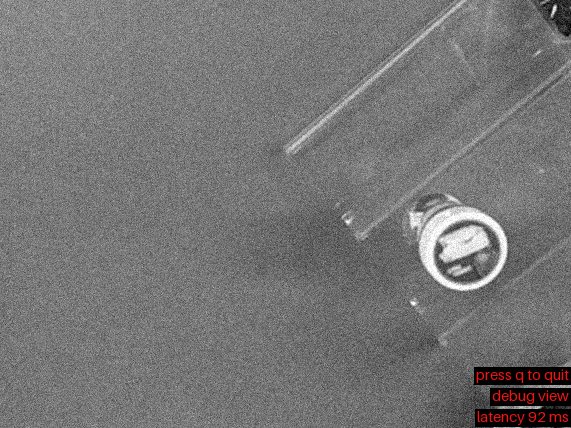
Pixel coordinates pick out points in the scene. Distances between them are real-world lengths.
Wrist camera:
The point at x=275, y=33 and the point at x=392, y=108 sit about 0.115 metres from each other.
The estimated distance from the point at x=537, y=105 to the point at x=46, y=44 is 0.409 metres.
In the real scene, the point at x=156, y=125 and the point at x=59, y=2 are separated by 0.127 metres, point to point.
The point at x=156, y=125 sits 0.610 metres from the camera.
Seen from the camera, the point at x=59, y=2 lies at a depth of 0.585 metres.
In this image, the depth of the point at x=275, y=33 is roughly 0.598 metres.
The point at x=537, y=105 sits 0.616 metres from the camera.
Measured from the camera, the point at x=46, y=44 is 0.591 metres away.
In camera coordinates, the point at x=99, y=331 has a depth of 0.644 metres.
